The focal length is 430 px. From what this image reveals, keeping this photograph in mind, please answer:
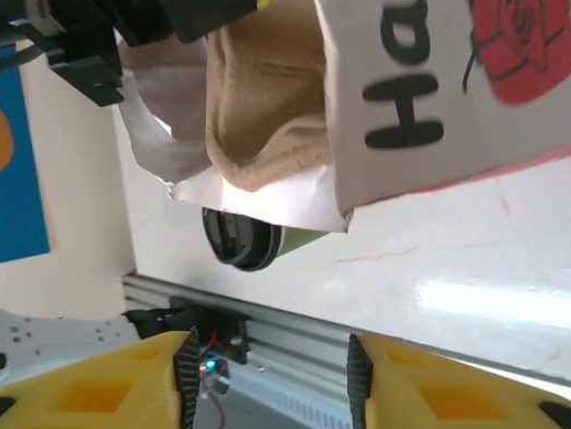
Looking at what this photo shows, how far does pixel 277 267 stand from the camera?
1.659ft

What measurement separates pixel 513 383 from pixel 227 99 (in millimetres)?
122

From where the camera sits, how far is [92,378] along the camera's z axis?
7.0 centimetres

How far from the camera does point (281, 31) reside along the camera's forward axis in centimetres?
16.5

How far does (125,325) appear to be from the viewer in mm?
525

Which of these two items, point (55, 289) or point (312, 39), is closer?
point (312, 39)

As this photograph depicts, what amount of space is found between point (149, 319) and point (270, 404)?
193mm

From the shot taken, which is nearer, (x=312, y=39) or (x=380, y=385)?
(x=380, y=385)

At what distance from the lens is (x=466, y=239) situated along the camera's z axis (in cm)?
33.3

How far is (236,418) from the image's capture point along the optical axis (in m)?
0.64

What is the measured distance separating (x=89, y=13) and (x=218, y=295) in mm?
526

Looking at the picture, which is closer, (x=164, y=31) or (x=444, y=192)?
(x=164, y=31)

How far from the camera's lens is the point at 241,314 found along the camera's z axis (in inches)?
22.76

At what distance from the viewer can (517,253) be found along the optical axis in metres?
0.31

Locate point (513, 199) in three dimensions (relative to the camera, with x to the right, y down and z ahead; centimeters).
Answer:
(15.7, -1.1, 30.3)

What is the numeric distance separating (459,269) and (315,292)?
166 mm

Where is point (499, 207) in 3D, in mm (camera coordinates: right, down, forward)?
(151, -5, 311)
